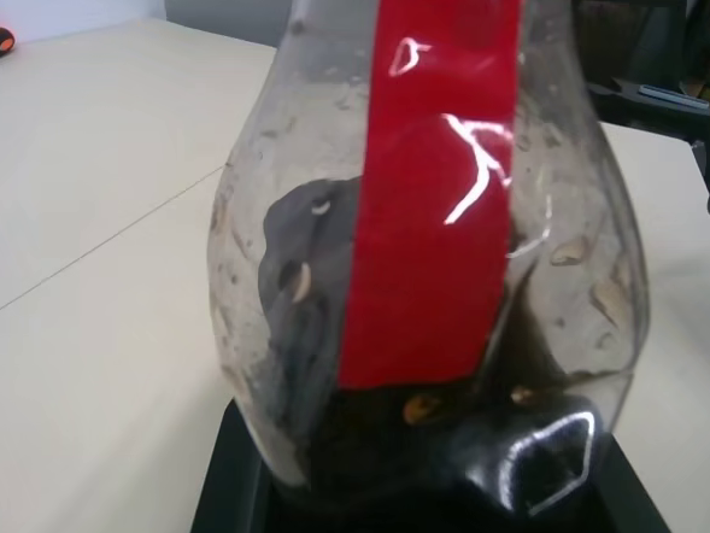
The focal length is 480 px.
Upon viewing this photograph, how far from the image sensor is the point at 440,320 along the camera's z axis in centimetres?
8.1

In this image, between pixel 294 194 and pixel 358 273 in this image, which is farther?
pixel 294 194

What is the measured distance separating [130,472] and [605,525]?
0.625ft

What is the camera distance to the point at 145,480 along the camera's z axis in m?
0.194

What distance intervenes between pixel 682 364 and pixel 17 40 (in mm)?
841

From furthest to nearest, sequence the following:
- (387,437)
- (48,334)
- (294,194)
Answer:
(48,334), (294,194), (387,437)

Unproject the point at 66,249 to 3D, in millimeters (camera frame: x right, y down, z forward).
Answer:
(-186, -11, 301)

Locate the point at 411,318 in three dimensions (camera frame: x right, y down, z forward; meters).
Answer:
(0.010, 0.009, 0.081)

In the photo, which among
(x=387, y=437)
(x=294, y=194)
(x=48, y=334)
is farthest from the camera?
(x=48, y=334)

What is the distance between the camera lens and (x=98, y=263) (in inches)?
11.51

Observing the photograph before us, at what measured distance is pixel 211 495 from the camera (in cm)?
6.6

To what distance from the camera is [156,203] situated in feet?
1.162

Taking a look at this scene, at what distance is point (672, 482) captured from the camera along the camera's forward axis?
21.2cm

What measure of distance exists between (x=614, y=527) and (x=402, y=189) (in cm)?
5.8

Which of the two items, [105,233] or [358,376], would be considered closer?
[358,376]

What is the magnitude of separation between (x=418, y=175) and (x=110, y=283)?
252 mm

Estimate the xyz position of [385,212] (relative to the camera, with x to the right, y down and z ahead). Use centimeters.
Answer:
(0.5, -0.9, 8.2)

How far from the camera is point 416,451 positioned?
70 mm

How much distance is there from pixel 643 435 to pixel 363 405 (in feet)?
0.711

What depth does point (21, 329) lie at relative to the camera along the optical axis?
245 mm

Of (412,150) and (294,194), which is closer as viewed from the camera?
(412,150)

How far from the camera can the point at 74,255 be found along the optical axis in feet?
0.974

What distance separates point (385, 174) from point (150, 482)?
0.176 metres
